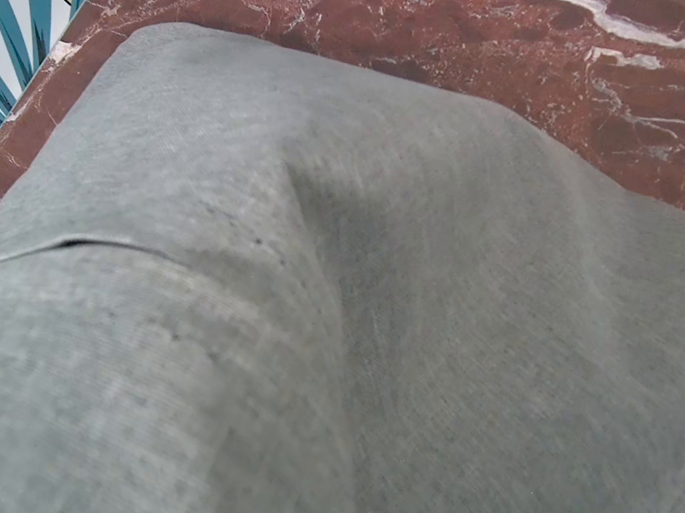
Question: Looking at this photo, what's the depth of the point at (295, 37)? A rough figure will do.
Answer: 32 cm

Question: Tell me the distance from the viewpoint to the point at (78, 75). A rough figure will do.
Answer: 36 cm

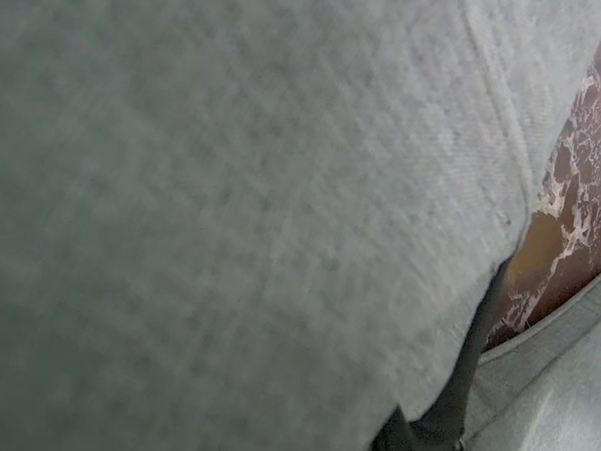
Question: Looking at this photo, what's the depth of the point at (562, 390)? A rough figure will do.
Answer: 21 cm

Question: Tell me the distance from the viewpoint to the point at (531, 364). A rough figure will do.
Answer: 21 cm

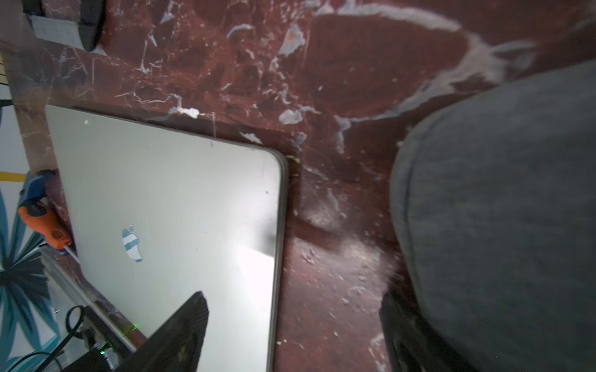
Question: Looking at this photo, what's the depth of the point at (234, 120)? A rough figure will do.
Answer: 12 cm

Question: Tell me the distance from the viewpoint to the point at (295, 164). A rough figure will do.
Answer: 11 cm

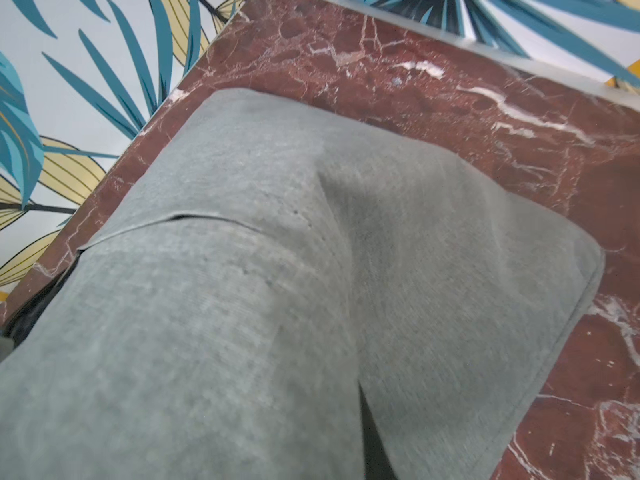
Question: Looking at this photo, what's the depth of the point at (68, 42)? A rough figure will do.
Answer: 33 cm

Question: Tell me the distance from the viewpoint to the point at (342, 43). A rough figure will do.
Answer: 33 cm

